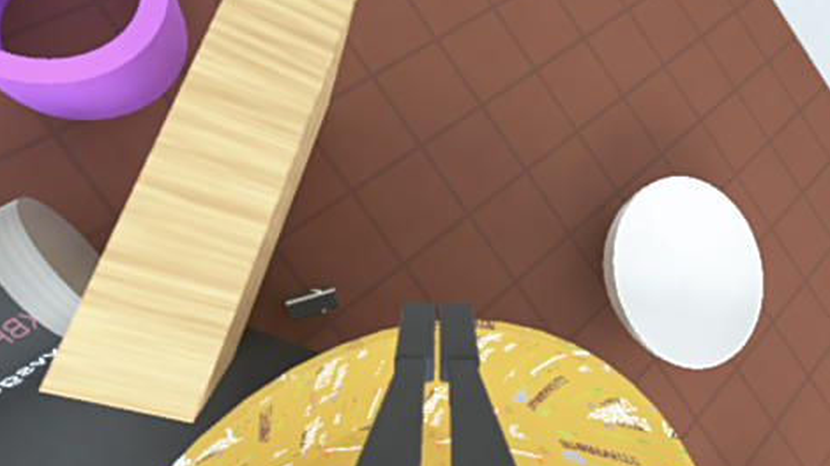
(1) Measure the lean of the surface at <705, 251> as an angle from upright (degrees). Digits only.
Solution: 45
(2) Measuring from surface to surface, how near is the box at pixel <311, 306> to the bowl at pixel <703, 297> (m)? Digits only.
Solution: 0.16
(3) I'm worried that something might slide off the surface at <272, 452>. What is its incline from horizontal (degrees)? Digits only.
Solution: 56
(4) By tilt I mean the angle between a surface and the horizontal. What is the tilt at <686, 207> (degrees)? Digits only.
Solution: 52
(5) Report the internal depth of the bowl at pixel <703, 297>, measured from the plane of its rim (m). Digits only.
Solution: 0.04
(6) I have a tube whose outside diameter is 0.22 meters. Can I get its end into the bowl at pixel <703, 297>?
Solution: no
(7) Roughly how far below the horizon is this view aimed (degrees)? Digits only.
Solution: 73
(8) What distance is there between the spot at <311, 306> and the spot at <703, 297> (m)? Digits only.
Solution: 0.28
